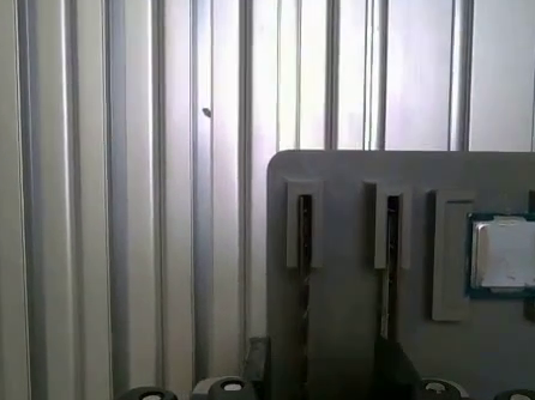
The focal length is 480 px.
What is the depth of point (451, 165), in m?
0.211
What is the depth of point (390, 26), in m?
0.214
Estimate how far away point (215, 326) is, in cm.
22.5
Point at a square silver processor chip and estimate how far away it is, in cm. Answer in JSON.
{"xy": [508, 242], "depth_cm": 20.3}
